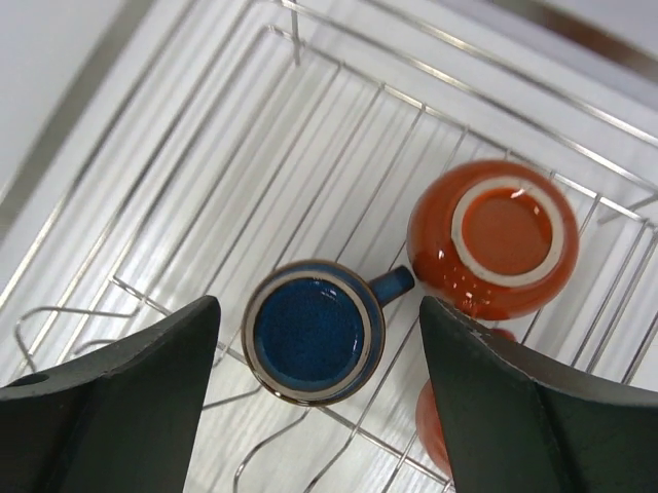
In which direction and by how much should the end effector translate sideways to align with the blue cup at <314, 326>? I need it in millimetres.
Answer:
2 mm left
